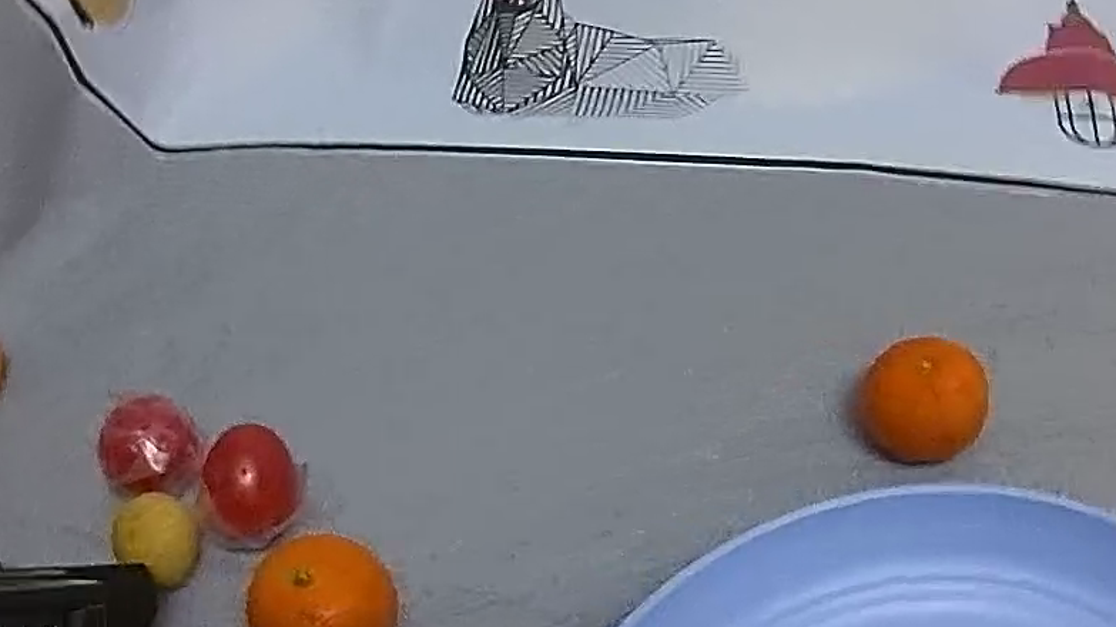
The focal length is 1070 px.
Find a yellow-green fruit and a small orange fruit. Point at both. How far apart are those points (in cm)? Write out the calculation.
Yellow-green fruit: pixel (154, 533), depth ≈ 28.9 cm
Small orange fruit: pixel (922, 398), depth ≈ 27.3 cm
Gap across the image ≈ 21.6 cm
Depth gap = 28.9 − 27.3 = 1.6 cm
Distance = √(gap across the image² + depth gap²) = √(21.6² + 1.6²) = 21.7 cm
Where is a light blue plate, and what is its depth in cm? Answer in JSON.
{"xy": [1034, 623], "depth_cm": 22.9}
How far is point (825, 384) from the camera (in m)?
0.307
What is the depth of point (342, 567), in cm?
26.0
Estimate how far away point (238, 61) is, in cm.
49.6
